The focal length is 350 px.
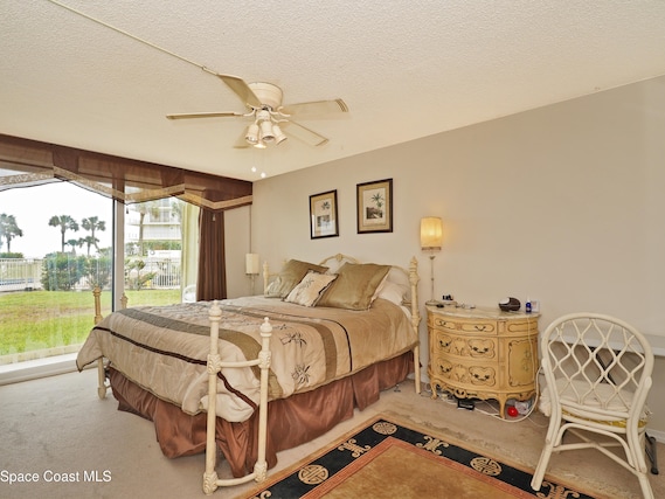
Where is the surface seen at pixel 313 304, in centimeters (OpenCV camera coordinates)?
(-20, 57, 361)

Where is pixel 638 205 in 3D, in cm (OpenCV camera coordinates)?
(223, -32, 257)

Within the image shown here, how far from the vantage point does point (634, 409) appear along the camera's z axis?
174 centimetres

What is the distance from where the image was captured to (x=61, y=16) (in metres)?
1.77

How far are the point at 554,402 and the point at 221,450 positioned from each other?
6.61ft

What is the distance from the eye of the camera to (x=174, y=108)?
2.84 m

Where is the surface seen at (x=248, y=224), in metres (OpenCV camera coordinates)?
(-1.40, -0.41, 5.70)

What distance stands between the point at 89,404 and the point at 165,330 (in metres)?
1.31

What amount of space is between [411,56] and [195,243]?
13.2 feet

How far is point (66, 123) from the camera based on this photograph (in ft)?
10.3

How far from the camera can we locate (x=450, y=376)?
9.68ft

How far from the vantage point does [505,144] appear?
316cm

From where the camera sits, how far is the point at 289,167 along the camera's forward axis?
4878 millimetres

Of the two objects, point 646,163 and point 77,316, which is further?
point 77,316

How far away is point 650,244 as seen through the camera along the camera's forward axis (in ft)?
8.26

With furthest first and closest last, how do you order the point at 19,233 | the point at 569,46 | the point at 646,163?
the point at 19,233
the point at 646,163
the point at 569,46

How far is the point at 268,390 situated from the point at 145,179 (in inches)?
141

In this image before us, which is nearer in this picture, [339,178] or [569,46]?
[569,46]

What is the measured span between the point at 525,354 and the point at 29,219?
16.9 feet

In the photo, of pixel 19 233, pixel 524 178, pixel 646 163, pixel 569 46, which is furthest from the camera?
pixel 19 233

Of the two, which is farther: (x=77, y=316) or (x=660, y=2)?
(x=77, y=316)

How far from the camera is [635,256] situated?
257 centimetres

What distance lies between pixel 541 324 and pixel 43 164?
17.0ft
